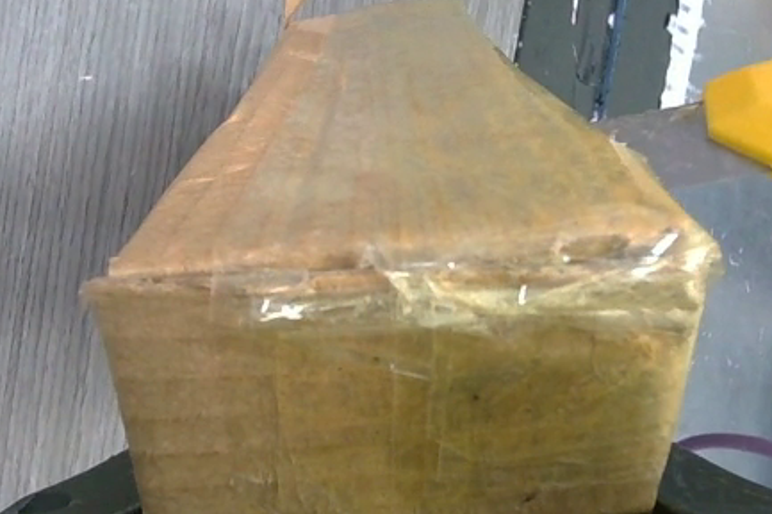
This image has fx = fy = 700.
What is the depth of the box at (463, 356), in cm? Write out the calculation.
Physical size: about 5.0 cm
Endpoints: (110, 360), (689, 354)
Size in the image = sqrt((689 - 110)^2 + (360 - 354)^2) = 579 px
Depth = focal length * physical size / size in the image = 700 * 5.0 / 579 = 6.0 cm
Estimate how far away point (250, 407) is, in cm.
6.0
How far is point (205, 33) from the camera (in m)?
0.24
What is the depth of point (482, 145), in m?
0.08
